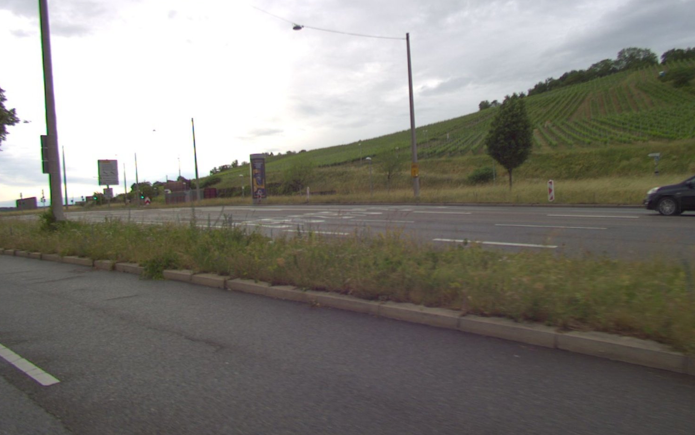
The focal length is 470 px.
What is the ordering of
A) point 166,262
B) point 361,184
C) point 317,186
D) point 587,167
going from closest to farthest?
point 166,262, point 587,167, point 361,184, point 317,186

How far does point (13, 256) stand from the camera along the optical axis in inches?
540

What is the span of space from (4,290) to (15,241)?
8.31 metres

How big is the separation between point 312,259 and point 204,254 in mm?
2387

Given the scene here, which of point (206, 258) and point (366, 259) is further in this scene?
point (206, 258)

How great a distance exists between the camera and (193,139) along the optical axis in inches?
2423

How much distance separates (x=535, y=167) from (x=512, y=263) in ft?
178

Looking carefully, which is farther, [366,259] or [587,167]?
[587,167]

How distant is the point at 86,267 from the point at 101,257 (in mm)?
456

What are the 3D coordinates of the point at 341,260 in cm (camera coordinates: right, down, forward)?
(-10, 70, 806)

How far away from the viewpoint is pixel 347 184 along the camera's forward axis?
213 ft

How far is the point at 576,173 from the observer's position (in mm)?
51537

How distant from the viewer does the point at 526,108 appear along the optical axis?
113 ft

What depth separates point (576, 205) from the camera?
2257 centimetres

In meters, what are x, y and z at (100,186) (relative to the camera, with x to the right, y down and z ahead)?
(-27.91, -3.43, 52.03)

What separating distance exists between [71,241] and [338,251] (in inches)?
306

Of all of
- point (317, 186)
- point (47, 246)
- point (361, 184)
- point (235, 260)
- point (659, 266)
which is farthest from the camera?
point (317, 186)

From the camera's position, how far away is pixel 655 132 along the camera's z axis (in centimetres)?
6749

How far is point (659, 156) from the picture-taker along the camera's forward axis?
141 ft

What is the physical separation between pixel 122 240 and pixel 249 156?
114ft

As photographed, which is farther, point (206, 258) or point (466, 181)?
point (466, 181)

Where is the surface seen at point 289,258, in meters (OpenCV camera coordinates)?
(-1.07, 0.72, 8.53)

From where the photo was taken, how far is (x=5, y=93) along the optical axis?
79.2 ft
